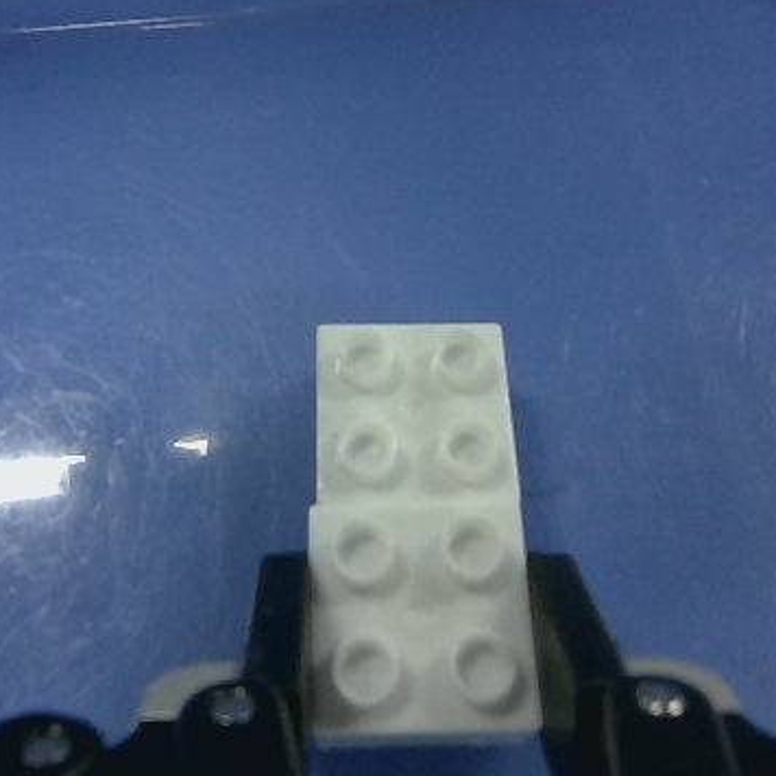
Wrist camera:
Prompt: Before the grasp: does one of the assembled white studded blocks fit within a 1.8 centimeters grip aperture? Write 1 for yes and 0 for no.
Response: 0

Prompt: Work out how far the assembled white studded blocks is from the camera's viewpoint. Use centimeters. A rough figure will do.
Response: The assembled white studded blocks sit about 16 centimeters away.

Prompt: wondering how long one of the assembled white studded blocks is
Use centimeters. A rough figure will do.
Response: 6 centimeters.

